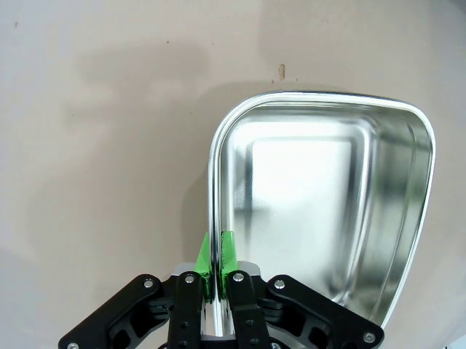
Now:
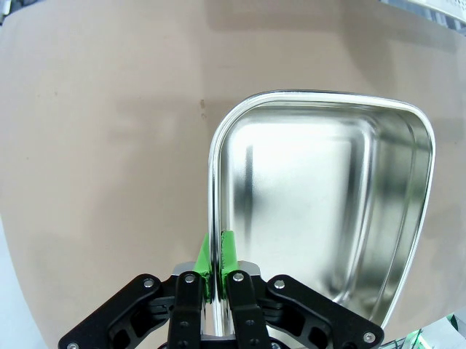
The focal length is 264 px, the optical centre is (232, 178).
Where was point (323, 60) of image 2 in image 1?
[441, 51]
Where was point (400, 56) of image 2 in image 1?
out of view
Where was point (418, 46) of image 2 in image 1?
out of view
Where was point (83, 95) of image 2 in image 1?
[62, 27]
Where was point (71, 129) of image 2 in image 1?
[35, 88]
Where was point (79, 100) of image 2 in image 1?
[55, 36]
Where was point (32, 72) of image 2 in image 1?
out of view
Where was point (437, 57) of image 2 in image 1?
out of view
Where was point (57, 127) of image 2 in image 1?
[12, 83]
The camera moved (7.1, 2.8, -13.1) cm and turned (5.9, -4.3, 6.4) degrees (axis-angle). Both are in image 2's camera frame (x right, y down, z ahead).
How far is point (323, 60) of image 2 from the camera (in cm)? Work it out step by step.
Match in image 1: (441, 51)
Lens distortion: too large to triangulate
Depth by eye: about 28.8 cm
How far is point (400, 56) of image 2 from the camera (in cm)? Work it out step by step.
Match in image 1: out of view, so can't triangulate
Depth by eye: about 29.1 cm
